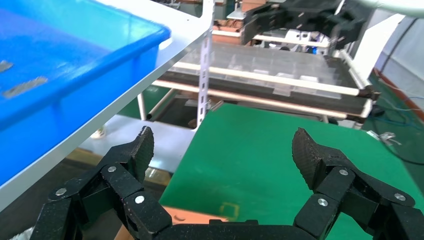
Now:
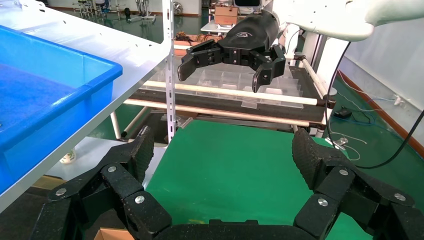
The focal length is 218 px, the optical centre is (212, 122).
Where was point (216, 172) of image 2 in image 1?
[249, 157]
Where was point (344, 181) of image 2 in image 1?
on the gripper
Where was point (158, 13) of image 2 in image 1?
[183, 0]
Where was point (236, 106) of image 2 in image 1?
[267, 92]
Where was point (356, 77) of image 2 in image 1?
[392, 74]
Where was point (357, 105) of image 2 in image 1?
[391, 103]
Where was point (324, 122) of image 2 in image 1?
[363, 115]
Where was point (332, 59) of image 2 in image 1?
[372, 50]
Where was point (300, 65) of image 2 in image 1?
[335, 55]
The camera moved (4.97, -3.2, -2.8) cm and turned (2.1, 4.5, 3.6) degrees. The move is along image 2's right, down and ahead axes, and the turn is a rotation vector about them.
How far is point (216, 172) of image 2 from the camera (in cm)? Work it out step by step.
Match in image 1: (249, 157)
Lens distortion: small
Without the rotation = (249, 157) rotated by (-2.1, -4.5, -3.6) degrees = (234, 163)
Shift in x = 234 - 216 = 18 px
Pixels from centre = 234 - 212 = 22 px
Depth = (focal length × move right - pixels from centre × move ahead) / shift = (218 × 4.97 - 22 × (-2.8)) / 18 = (1083.46 - (-61.6)) / 18 = 1145.06 / 18 = 63.6 cm
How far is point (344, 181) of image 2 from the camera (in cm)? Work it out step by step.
Match in image 1: it moves with the camera, so can't triangulate
Estimated depth ≈ 9.9 cm
